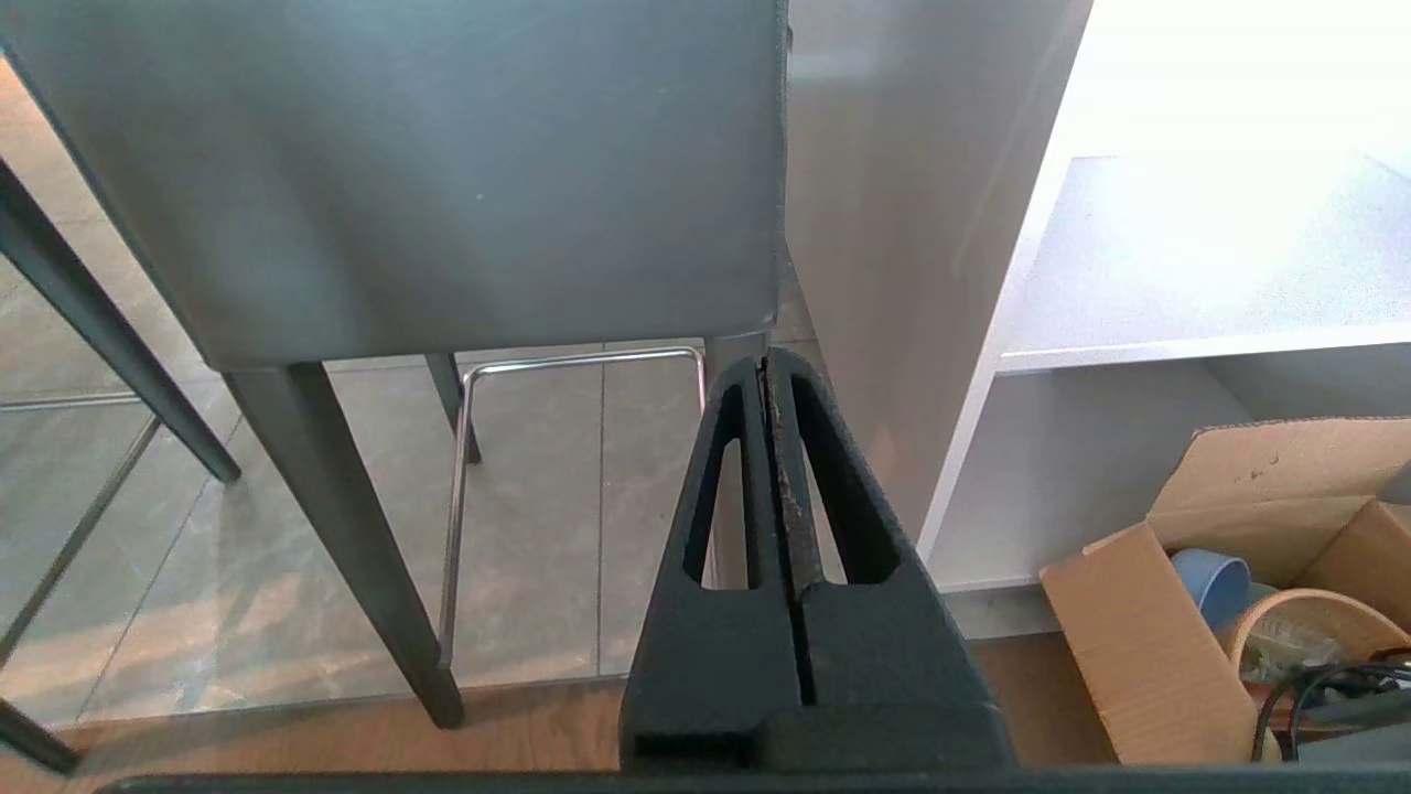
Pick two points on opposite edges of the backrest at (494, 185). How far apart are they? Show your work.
Actual size ≈ 36.0 cm
Endpoints: (94, 185), (783, 185)
Size in the image = 783 - 94 = 689 px
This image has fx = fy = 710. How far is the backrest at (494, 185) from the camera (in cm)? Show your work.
Distance from the camera = focal length × actual size / size in the image = 710 × 36.0 / 689 = 37.1 cm
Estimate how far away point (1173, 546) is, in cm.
76.2
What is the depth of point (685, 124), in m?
0.368
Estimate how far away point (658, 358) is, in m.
1.250
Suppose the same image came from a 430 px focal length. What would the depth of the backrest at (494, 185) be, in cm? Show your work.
Distance from the camera = focal length × actual size / size in the image = 430 × 36.0 / 689 = 22.5 cm
